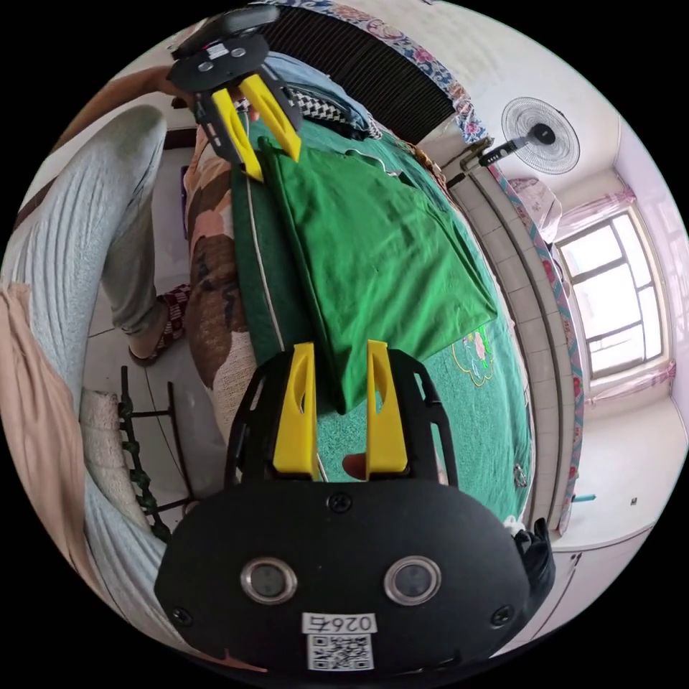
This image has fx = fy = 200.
range the spot at pixel x=344, y=227 to the spot at pixel x=434, y=199 (centimeters): 60.2
range the spot at pixel x=463, y=228 to the spot at pixel x=285, y=325 (centimeters): 80.0
range the spot at pixel x=233, y=181 to the spot at pixel x=481, y=303 (centimeters): 61.8
depth order the spot at pixel x=481, y=303 vs the spot at pixel x=434, y=199 - farther: spot at pixel x=434, y=199
